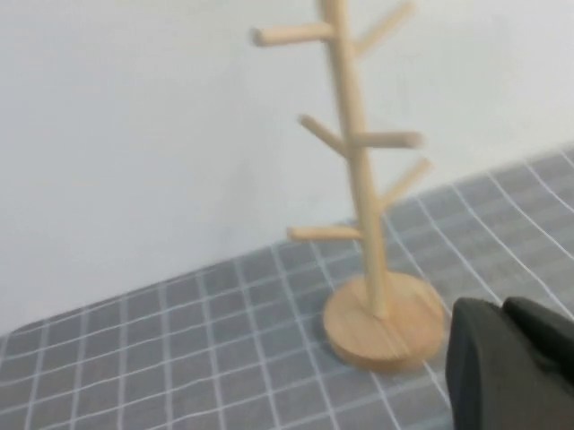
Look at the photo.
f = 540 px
**Question:** Tell me how far into the scene the spot at (x=222, y=262) sits, measured from the camera. Give it in mm.
**Answer:** 683mm

**Question:** What is the distance between the camera and the spot at (x=429, y=329)? Give it in mm.
**Answer:** 515mm

**Question:** camera to the spot at (x=123, y=252) distance pls
Give it in mm.
**Answer:** 653mm

**Question:** What's the distance between the spot at (x=401, y=128) and the spot at (x=123, y=252)? Give it in mm.
**Answer:** 367mm

**Question:** What's the range from the camera to the spot at (x=280, y=33)? Give it in mm.
**Answer:** 384mm

**Question:** How far is the spot at (x=224, y=270) from the spot at (x=348, y=408)? Give it in mm.
**Answer:** 250mm

**Question:** Which has more distance from the camera: the spot at (x=224, y=270) or the spot at (x=348, y=408)?
**Answer:** the spot at (x=224, y=270)

